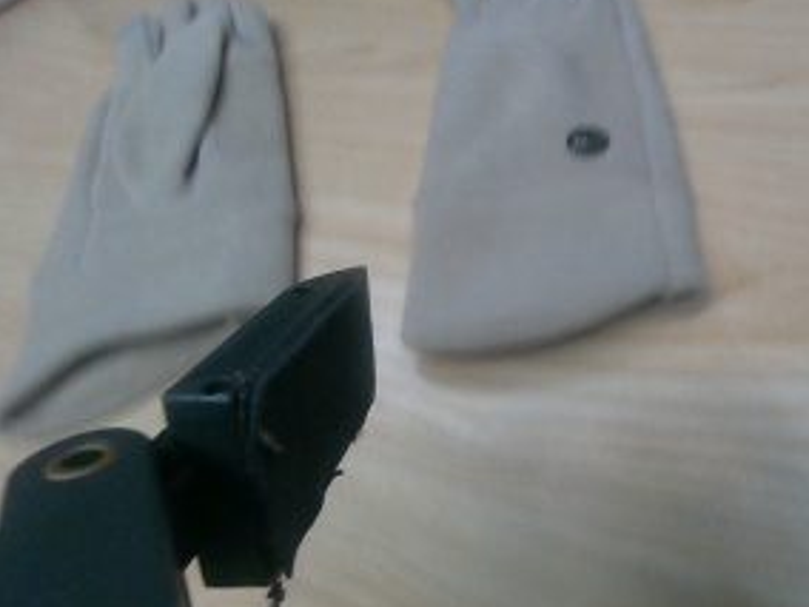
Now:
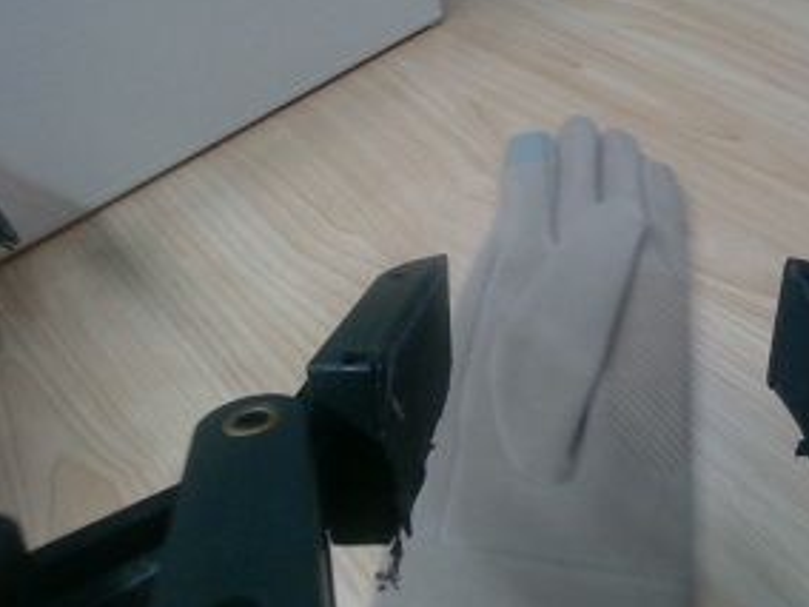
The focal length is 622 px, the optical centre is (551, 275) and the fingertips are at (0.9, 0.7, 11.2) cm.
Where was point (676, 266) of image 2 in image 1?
[266, 55]
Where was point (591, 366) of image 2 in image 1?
[195, 116]
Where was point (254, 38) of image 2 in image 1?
out of view
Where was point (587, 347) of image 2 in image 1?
[189, 106]
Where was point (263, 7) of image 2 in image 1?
out of view
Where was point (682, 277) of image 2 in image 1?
[274, 62]
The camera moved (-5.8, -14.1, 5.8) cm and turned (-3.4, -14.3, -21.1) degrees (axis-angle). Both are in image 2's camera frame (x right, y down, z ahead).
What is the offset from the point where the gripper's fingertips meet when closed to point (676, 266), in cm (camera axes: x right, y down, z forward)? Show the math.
In image 1: (266, 55)
Lens distortion: small
With the camera's turn undone = (266, 55) rotated by (3.4, 14.3, 21.1) degrees = (528, -30)
Disparity in y = -30 − 266 = -296 px
Pixels from centre = -30 − 275 = -305 px
Depth = (focal length × move down − pixels from centre × move ahead) ÷ disparity = (622 × (-14.1) − (-305) × 5.8) ÷ (-296) = (-8770.2 − (-1769)) ÷ (-296) = -7001.2 ÷ (-296) = 23.7 cm
Right of the camera = (x − centre x) × depth ÷ focal length = (676 − 551) × 23.7 ÷ 622 = 4.8 cm
Down from the camera = (y − centre y) × depth ÷ focal length = (266 − 275) × 23.7 ÷ 622 = -0.3 cm
From the fingertips = (right, down, depth) − fingertips = (4.8, -0.3, 23.7) − (0.9, 0.7, 11.2) = (3.9, -1.0, 12.5) cm
Between the fingers? no
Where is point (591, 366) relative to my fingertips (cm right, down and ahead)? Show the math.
In image 1: (195, 116)
Lens distortion: small
With the camera's turn undone = (195, 116) rotated by (3.4, 14.3, 21.1) degrees = (449, 9)
Disparity in y = 9 − 366 = -357 px
Pixels from centre = 9 − 275 = -266 px
Depth = (focal length × move down − pixels from centre × move ahead) ÷ disparity = (622 × (-14.1) − (-266) × 5.8) ÷ (-357) = (-8770.2 − (-1542.8)) ÷ (-357) = -7227.4 ÷ (-357) = 20.2 cm
Right of the camera = (x − centre x) × depth ÷ focal length = (591 − 551) × 20.2 ÷ 622 = 1.3 cm
Down from the camera = (y − centre y) × depth ÷ focal length = (366 − 275) × 20.2 ÷ 622 = 3.0 cm
From the fingertips = (right, down, depth) − fingertips = (1.3, 3.0, 20.2) − (0.9, 0.7, 11.2) = (0.4, 2.3, 9.0) cm
Between the fingers? no
